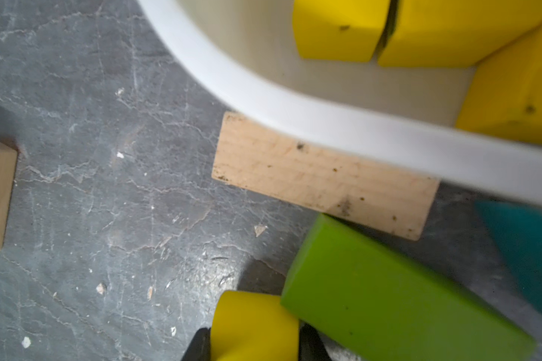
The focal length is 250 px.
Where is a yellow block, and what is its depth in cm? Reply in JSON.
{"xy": [339, 18], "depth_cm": 6.6}
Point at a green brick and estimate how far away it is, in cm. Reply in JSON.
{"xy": [394, 311], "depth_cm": 7.2}
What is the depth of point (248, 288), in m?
0.12
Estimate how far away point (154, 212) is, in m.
0.12
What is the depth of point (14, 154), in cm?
14.0
